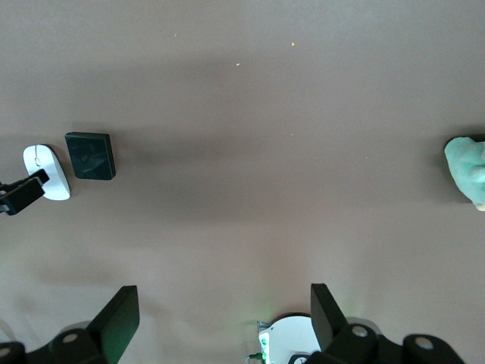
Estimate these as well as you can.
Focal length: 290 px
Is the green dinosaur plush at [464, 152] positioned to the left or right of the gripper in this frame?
Right.
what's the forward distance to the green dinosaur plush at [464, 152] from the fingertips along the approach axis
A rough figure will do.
27 cm.
